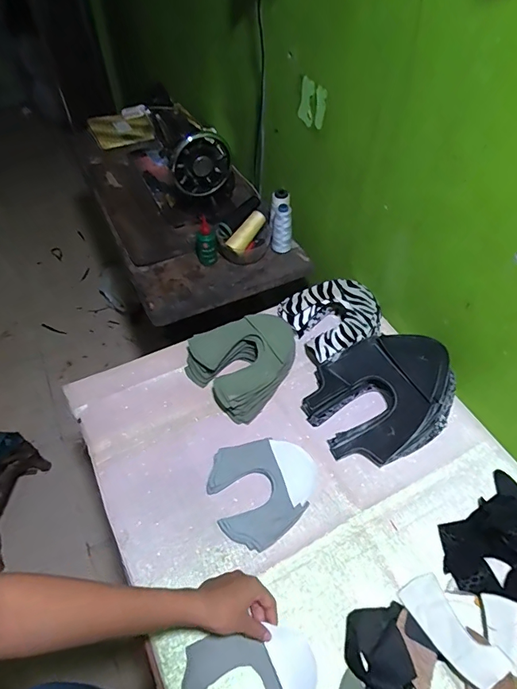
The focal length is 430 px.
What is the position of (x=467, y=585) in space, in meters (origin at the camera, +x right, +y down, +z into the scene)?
(0.276, 0.319, 0.573)

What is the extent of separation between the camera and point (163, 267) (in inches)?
39.29

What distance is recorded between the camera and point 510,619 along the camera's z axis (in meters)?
0.550

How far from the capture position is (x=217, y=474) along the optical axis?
678 mm

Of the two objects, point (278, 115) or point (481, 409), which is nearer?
point (481, 409)

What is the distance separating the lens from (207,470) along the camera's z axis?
683mm

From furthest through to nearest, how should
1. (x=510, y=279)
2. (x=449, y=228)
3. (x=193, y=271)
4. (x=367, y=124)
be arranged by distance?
(x=193, y=271) > (x=367, y=124) > (x=449, y=228) > (x=510, y=279)

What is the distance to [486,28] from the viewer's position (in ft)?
1.677

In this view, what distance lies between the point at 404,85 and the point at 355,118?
6.26 inches

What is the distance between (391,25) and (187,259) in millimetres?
585

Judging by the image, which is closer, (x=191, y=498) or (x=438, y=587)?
(x=438, y=587)

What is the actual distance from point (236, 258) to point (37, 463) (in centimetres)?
98.4

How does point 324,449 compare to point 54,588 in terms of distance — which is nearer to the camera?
point 54,588

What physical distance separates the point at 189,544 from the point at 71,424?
47.11 inches

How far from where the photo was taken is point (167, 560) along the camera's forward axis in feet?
1.971

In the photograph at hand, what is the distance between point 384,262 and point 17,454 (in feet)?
3.864

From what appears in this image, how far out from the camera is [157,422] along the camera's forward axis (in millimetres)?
740

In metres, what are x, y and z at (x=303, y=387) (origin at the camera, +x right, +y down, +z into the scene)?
(0.081, 0.078, 0.785)

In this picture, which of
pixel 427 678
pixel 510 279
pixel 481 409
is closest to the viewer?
pixel 427 678

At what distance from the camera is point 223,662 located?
53.5 cm

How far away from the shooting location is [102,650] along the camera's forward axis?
111.2 cm

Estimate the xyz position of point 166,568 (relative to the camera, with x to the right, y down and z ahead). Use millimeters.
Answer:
(-127, 309, 595)

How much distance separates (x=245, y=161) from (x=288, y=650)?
4.206 feet
